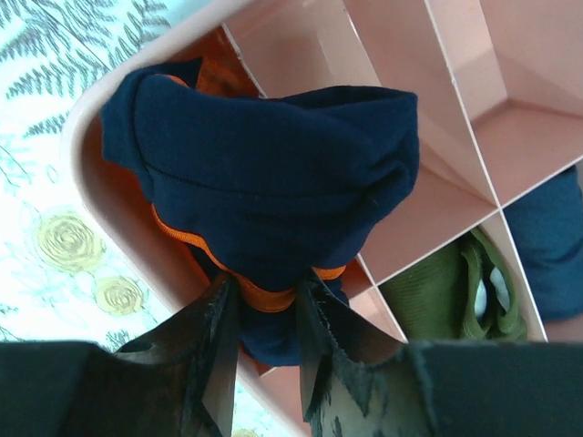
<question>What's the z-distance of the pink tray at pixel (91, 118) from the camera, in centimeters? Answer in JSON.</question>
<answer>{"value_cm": 10.0}</answer>
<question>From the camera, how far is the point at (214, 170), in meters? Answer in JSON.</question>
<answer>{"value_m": 0.102}</answer>
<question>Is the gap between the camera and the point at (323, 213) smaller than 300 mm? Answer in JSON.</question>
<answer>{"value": true}</answer>
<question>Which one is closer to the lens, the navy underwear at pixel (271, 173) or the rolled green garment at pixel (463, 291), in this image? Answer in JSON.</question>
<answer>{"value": "navy underwear"}</answer>
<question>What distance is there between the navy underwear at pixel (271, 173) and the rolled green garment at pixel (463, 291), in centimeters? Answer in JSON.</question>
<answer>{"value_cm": 13.6}</answer>
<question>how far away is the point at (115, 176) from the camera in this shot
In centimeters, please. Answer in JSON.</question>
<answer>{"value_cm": 12.0}</answer>
